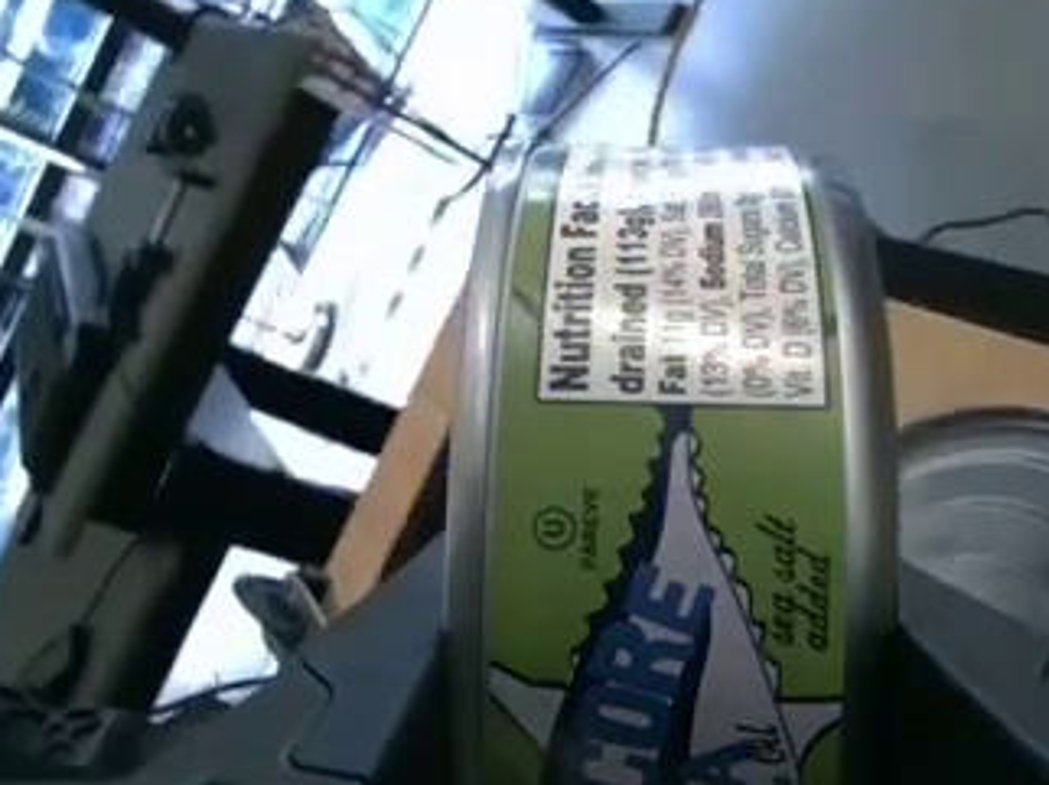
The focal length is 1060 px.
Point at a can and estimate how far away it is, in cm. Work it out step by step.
Position in the image: (672, 431)
Edges: (451, 545), (890, 545)
Size in pixels = 890 − 451 = 439 px
Actual size ≈ 3.3 cm
Distance = focal length × actual size ÷ size in pixels = 1060 × 3.3 ÷ 439 = 8.0 cm
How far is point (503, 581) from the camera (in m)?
0.079
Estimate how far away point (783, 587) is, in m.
0.078
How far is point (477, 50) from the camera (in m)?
3.106
